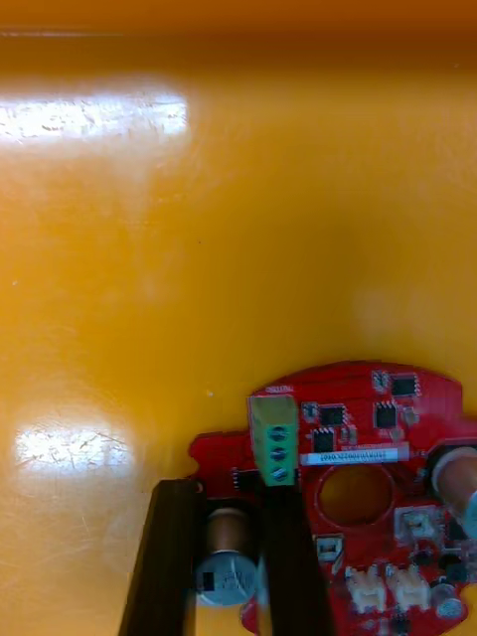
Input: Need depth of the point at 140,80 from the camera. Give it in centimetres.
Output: 7.7 centimetres
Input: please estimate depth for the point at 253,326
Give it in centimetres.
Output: 9.5 centimetres
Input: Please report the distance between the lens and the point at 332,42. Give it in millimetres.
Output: 76 millimetres
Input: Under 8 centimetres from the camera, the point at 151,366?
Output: no
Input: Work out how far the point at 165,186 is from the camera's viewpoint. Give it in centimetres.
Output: 8.3 centimetres
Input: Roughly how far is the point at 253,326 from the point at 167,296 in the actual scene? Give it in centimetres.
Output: 2.2 centimetres
